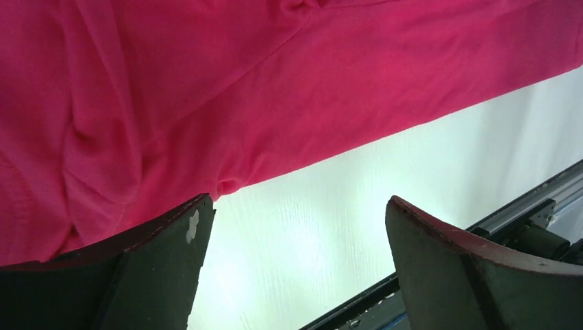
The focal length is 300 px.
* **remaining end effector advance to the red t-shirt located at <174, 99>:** 6.3 centimetres
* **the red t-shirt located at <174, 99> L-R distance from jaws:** 7.3 centimetres to the left
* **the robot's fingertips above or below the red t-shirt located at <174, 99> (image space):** below
